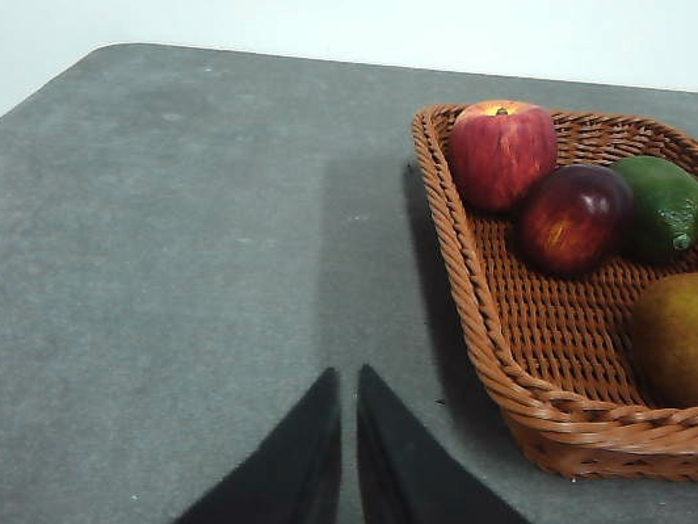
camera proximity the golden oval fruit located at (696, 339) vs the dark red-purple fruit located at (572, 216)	golden oval fruit
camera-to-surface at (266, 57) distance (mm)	689
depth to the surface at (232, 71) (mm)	633
